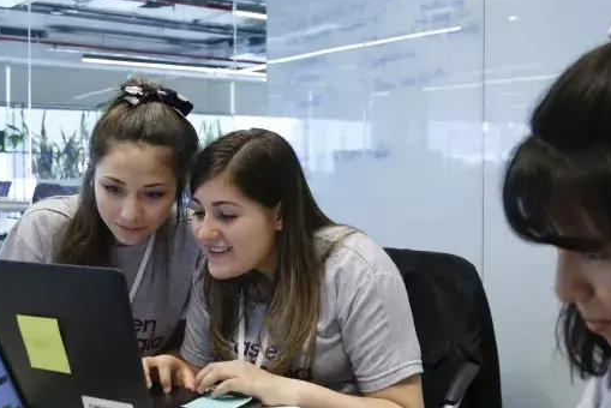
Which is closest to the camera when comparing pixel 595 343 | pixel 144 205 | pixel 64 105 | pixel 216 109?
pixel 595 343

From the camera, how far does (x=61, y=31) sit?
9.58 m

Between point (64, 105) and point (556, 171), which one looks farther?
point (64, 105)

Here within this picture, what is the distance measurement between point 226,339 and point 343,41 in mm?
1579

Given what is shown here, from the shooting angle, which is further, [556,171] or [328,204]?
[328,204]

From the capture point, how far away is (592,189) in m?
0.69

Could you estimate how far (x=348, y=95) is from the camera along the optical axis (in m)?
2.91

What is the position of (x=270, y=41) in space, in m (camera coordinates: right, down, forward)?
(-0.15, -0.76, 3.48)

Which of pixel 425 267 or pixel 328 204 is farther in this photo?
pixel 328 204

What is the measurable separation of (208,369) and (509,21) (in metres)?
1.36

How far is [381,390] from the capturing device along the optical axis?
1552 millimetres

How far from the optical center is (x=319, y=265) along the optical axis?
5.51 ft

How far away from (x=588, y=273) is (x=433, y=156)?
1.73 m

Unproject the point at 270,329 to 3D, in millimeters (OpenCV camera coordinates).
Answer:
(-75, 280, 1650)

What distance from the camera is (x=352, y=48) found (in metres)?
2.88

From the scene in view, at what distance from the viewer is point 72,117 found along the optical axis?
224 inches

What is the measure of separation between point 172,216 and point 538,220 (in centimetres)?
132

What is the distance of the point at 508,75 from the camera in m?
2.18

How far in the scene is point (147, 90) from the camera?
6.39ft

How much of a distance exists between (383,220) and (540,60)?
2.99 feet

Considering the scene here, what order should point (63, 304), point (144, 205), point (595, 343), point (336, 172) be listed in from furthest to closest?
1. point (336, 172)
2. point (144, 205)
3. point (63, 304)
4. point (595, 343)

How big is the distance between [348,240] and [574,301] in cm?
93

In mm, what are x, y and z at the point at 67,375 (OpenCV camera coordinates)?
(-401, 292, 1300)
